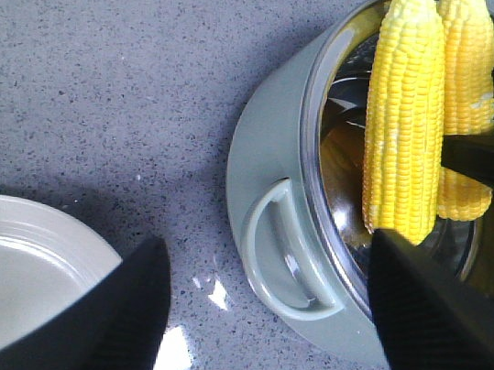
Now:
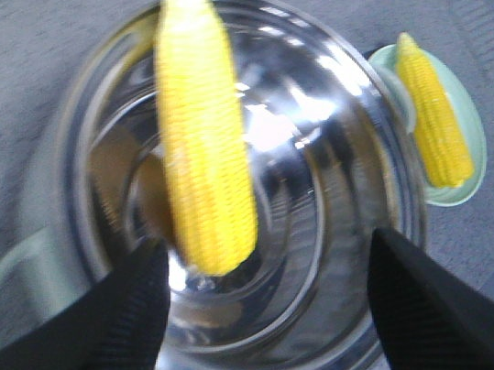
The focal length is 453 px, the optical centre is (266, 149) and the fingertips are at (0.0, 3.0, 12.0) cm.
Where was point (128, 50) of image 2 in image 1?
[359, 32]
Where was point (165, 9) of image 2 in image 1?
[396, 0]
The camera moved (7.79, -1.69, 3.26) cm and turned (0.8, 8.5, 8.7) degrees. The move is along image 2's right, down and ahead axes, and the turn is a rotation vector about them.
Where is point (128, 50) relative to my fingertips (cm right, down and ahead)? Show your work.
Match in image 1: (359, 32)
Lens distortion: small
Without the rotation = (359, 32) rotated by (-0.8, -8.5, -8.7) degrees = (273, 33)
Parallax in x = 273 - 128 = 145 px
Pixels from centre = 273 - 266 = 7 px
Depth = (focal length * move right - pixels from centre * move ahead) / parallax = (453 * 7.79 - 7 * 3.26) / 145 = (3528.87 - 22.82) / 145 = 3506.05 / 145 = 24.2 cm
Right of the camera = (x - centre x) * depth / focal length = (128 - 266) * 24.2 / 453 = -7.4 cm
Down from the camera = (y - centre y) * depth / focal length = (50 - 149) * 24.2 / 453 = -5.3 cm
Offset = (right, down, depth) - fingertips = (-7.4, -5.3, 24.2) - (0.0, 3.0, 12.0) = (-7.4, -8.3, 12.2) cm
Is that point where the fingertips would close? no
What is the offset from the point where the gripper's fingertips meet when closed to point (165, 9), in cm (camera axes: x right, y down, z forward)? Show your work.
Match in image 1: (396, 0)
Lens distortion: small
Without the rotation = (396, 0) rotated by (-0.8, -8.5, -8.7) degrees = (303, -2)
Parallax in x = 303 - 165 = 138 px
Pixels from centre = 303 - 266 = 37 px
Depth = (focal length * move right - pixels from centre * move ahead) / parallax = (453 * 7.79 - 37 * 3.26) / 138 = (3528.87 - 120.62) / 138 = 3408.25 / 138 = 24.7 cm
Right of the camera = (x - centre x) * depth / focal length = (165 - 266) * 24.7 / 453 = -5.5 cm
Down from the camera = (y - centre y) * depth / focal length = (9 - 149) * 24.7 / 453 = -7.6 cm
Offset = (right, down, depth) - fingertips = (-5.5, -7.6, 24.7) - (0.0, 3.0, 12.0) = (-5.5, -10.6, 12.7) cm
Is that point where the fingertips would close? no
